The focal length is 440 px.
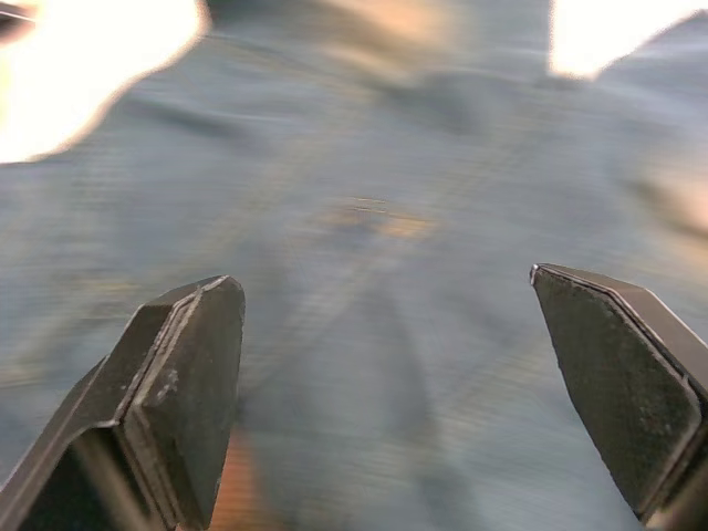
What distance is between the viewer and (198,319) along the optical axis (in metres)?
0.07

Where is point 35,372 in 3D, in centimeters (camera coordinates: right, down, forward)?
(-14.1, 5.2, 19.1)

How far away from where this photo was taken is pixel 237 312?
97mm

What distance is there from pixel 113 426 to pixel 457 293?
158mm

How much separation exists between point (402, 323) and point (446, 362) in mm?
25

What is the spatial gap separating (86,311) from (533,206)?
0.22 meters

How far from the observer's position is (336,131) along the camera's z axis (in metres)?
0.27

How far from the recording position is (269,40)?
324mm

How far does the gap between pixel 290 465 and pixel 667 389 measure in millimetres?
133

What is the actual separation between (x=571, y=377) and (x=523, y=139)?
185 millimetres

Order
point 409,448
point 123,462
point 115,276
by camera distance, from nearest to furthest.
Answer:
point 123,462 < point 409,448 < point 115,276

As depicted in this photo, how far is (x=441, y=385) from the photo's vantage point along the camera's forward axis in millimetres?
171

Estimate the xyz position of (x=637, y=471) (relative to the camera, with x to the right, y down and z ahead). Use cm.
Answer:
(4.5, 3.4, 6.7)

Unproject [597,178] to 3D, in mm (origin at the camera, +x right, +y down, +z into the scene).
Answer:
(127, -40, 220)

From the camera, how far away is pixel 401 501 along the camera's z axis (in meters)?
0.15

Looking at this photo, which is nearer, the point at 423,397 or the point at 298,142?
the point at 423,397

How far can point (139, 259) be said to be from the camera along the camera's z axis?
0.717 ft

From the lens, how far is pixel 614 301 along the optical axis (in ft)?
0.24

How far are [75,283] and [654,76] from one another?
351 millimetres

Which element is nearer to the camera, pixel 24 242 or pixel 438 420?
pixel 438 420

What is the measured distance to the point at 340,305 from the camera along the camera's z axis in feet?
0.65

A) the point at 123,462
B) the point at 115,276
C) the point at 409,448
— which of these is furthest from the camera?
the point at 115,276
